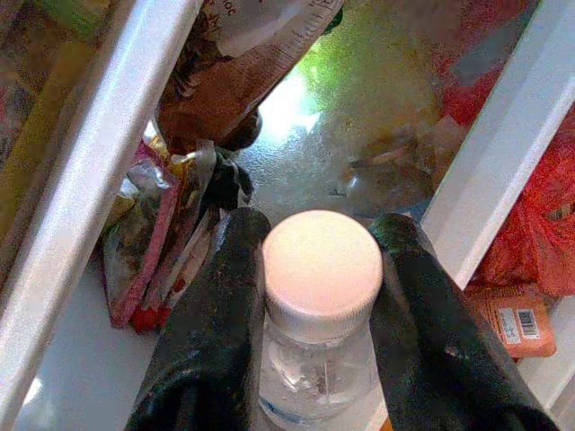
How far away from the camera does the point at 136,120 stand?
0.089m

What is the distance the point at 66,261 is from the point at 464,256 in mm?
156

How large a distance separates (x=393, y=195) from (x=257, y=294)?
0.872ft

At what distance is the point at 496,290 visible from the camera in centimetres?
31.2

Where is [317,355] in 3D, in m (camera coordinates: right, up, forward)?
(0.007, -0.037, 0.095)

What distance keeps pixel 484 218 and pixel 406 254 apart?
0.108 metres

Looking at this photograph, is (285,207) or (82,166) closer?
(82,166)

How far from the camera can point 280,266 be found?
0.081 meters

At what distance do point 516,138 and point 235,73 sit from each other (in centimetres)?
18.1

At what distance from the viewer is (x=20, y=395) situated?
10.4 cm

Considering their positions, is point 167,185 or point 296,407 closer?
point 296,407

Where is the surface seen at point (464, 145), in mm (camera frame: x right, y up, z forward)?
(93, 37, 194)

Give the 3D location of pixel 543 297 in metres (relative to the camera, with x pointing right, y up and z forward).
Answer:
(0.206, -0.068, 0.295)

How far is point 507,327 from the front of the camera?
11.55 inches

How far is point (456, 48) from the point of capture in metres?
0.286

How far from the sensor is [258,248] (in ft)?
0.268

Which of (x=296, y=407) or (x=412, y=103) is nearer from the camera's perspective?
(x=296, y=407)

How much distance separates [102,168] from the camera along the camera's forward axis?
0.289 feet

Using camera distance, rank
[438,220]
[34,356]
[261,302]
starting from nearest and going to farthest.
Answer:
[261,302] → [34,356] → [438,220]

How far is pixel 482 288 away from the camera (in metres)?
0.320

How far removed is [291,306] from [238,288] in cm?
1.5

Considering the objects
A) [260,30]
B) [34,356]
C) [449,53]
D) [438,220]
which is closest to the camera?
[34,356]

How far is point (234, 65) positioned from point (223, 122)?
2.03 inches
